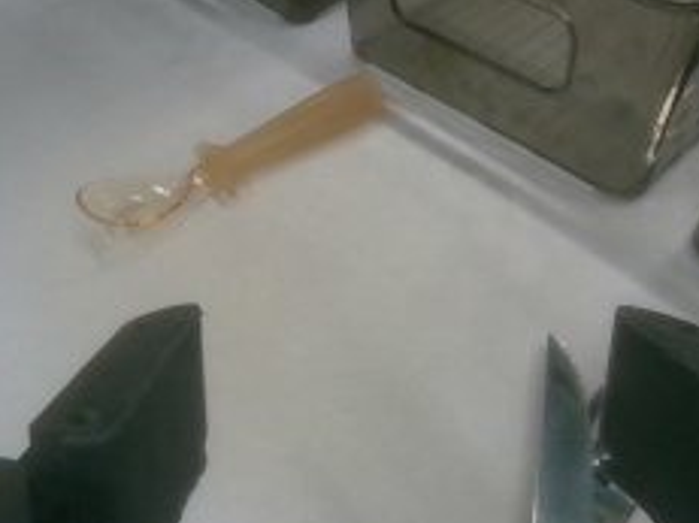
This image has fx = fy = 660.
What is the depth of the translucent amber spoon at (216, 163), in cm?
26.9
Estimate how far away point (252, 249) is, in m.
0.242
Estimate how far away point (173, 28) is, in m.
0.335
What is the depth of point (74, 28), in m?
0.343
